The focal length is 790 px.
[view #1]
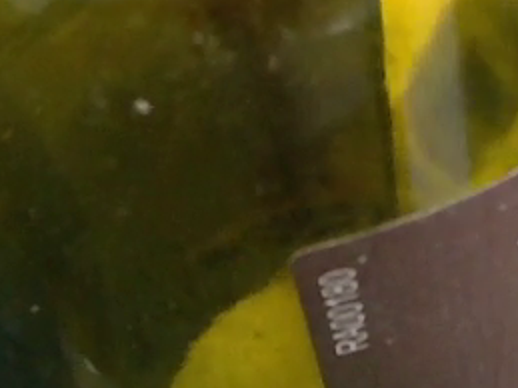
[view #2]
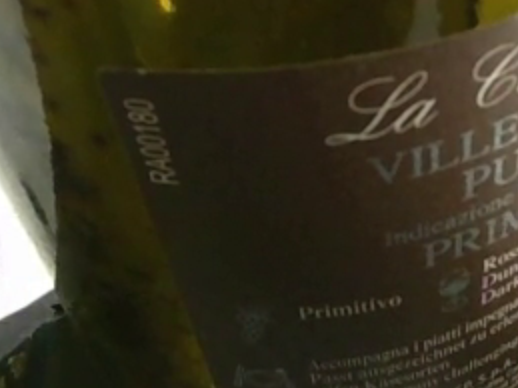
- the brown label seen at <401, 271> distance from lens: 2.8 inches
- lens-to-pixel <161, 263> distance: 2.9 inches
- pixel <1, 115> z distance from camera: 2.8 inches
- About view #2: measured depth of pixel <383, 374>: 3.2 inches
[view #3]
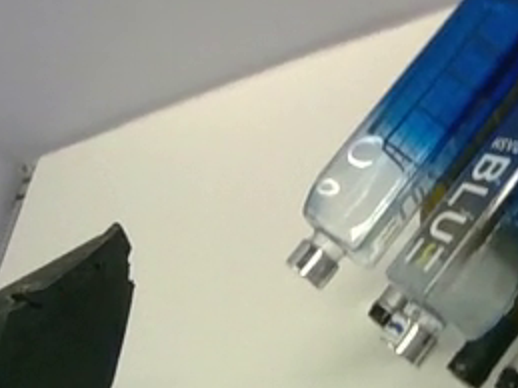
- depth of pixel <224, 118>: 39.1 inches
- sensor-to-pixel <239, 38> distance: 38.1 inches
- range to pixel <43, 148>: 47.6 inches
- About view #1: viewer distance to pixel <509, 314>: 2.4 inches
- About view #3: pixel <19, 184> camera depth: 49.2 inches
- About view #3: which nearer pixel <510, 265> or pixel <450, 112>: Pixel <510, 265>
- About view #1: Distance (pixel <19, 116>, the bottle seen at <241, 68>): 0.6 inches
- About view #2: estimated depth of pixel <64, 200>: 2.9 inches
